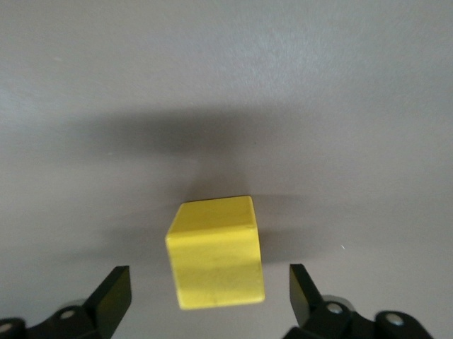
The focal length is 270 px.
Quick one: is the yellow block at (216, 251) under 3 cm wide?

no

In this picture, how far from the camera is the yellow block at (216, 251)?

approx. 15.0 cm

